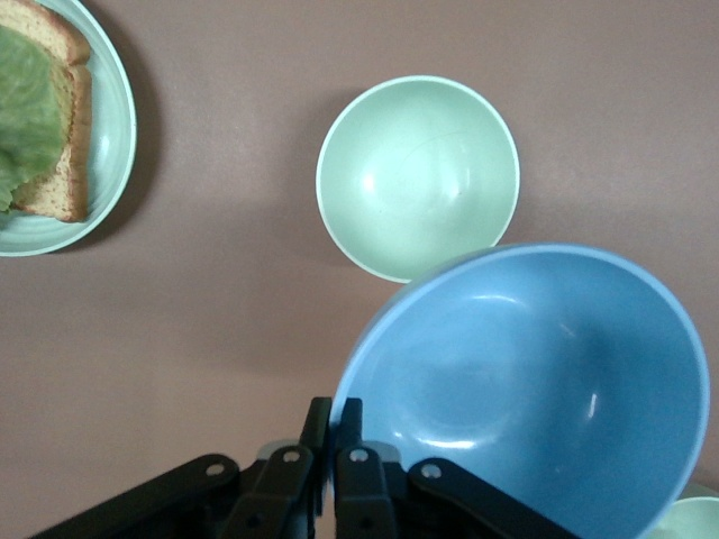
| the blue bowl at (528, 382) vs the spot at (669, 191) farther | The spot at (669, 191) |
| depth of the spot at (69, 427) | 0.38 metres |
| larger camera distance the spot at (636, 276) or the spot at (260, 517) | The spot at (636, 276) |
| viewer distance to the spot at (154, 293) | 0.35 metres |
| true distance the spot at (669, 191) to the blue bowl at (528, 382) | 0.26 metres |
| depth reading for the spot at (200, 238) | 0.34 metres |
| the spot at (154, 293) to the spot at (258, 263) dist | 0.09 metres |
